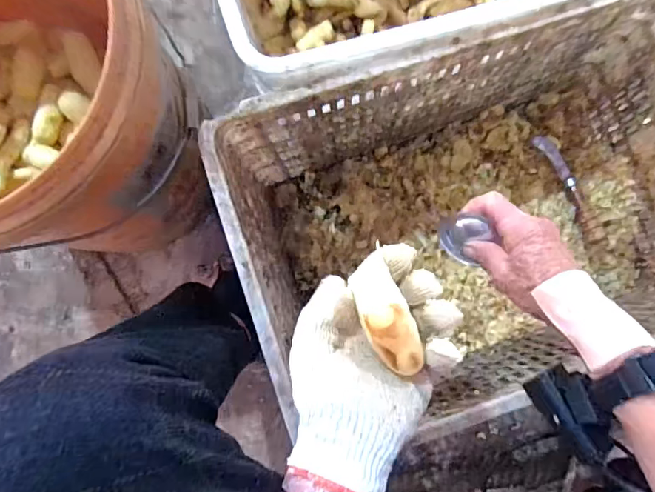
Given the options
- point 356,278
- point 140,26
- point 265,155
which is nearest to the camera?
point 356,278

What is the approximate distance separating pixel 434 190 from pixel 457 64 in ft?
0.71

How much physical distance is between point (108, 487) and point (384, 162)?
1.805ft

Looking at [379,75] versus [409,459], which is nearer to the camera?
[379,75]

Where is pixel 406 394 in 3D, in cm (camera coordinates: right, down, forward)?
(5.4, 10.1, 34.0)

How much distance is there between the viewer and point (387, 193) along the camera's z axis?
70.7cm

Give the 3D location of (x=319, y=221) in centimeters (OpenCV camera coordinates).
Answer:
(-1.0, -3.5, 70.9)

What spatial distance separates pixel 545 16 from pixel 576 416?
0.38m

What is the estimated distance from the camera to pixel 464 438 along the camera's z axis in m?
0.71

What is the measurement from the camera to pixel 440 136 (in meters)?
0.73

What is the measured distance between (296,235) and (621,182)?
0.45m

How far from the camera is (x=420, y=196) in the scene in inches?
27.71

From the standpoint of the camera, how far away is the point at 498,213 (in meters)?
0.41

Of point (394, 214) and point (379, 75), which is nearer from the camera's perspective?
point (379, 75)

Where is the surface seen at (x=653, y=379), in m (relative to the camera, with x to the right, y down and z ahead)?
(0.215, 0.088, 0.316)

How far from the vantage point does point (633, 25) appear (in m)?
0.56

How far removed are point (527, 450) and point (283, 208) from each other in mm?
488

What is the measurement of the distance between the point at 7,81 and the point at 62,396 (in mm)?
484

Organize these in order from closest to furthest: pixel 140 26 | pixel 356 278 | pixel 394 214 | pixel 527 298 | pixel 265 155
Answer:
pixel 356 278
pixel 527 298
pixel 140 26
pixel 265 155
pixel 394 214

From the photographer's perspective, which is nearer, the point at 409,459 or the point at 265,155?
the point at 265,155

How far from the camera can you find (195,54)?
0.78 meters

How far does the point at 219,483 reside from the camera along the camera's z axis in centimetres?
31.8

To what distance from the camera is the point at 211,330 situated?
511mm
